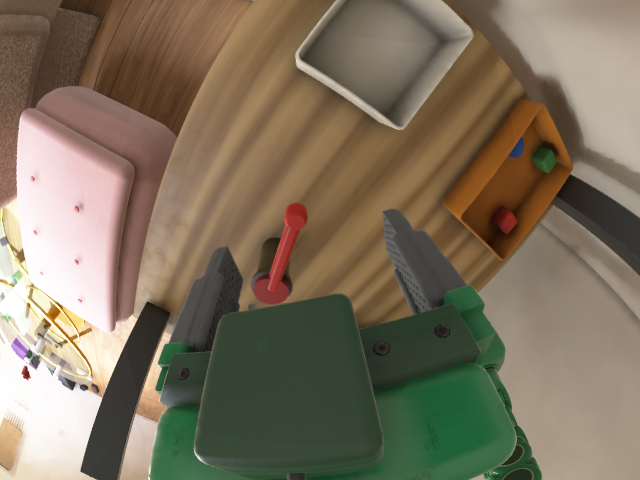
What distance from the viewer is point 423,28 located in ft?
0.676

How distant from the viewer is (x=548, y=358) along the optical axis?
662 millimetres

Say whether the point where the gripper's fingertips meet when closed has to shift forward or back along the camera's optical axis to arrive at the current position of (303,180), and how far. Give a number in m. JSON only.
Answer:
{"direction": "forward", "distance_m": 0.144}

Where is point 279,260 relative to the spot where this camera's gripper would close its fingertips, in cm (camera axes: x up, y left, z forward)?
(-1.6, 3.3, 9.8)

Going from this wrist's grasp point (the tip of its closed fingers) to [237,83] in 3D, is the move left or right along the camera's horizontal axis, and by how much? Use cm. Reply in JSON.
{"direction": "left", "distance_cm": 8.1}

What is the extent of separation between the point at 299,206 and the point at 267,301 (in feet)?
0.390

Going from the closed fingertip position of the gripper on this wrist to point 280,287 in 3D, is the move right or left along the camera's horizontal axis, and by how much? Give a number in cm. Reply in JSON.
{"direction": "left", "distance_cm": 3.6}

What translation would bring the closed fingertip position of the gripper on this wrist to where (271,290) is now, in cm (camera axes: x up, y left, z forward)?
(-5.1, 4.6, 11.9)

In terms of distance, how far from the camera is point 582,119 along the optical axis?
0.712ft

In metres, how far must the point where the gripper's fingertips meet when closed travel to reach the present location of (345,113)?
0.181

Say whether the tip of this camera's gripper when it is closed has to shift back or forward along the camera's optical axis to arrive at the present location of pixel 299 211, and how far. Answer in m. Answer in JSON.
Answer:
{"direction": "forward", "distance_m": 0.075}

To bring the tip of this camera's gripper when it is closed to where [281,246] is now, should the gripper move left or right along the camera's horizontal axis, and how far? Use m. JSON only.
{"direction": "left", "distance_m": 0.030}

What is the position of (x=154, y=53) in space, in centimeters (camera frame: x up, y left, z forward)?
(80.4, 71.3, 75.3)

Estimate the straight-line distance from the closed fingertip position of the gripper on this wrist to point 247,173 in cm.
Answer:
17.5

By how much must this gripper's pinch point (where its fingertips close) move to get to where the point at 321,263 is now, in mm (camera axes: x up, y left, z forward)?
(-29, -9, 210)

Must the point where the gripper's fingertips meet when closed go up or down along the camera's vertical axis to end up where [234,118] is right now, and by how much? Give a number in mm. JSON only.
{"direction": "up", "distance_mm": 139}

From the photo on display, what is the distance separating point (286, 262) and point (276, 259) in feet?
0.035

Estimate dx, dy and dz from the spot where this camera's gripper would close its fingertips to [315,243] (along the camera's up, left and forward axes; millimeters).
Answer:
(0, -1, 192)

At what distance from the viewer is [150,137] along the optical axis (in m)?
0.660
